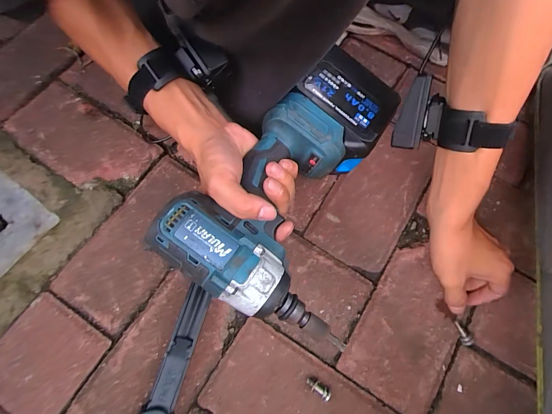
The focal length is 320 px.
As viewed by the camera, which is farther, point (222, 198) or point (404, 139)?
point (404, 139)

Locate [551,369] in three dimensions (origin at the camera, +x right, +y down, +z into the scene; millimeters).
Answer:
(256, 151, 296)

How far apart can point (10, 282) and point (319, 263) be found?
38.6 cm

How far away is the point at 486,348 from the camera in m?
0.386

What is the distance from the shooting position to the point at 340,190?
0.450 m

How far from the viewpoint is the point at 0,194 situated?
43.2 centimetres

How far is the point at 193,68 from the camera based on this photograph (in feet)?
1.053

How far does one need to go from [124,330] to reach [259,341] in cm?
16.4

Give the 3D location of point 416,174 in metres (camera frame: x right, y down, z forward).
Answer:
(0.203, -0.046, 0.460)

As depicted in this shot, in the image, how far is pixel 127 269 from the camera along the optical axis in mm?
405

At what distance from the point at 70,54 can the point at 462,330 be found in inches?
27.46

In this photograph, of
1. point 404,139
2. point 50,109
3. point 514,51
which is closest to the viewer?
point 514,51

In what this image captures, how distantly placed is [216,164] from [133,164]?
229 millimetres

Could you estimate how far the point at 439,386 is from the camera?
1.223ft

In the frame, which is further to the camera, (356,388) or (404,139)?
(356,388)

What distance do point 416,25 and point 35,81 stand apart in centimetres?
59.2

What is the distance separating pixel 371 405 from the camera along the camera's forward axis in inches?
14.34

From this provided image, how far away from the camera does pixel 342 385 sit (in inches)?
14.58

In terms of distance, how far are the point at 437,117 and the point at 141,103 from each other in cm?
28.5

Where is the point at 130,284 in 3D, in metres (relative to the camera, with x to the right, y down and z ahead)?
(-0.183, 0.097, 0.399)

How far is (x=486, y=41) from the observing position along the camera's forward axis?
235mm

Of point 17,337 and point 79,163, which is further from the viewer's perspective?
point 79,163

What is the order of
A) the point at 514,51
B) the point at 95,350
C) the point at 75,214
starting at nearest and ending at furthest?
the point at 514,51 < the point at 95,350 < the point at 75,214
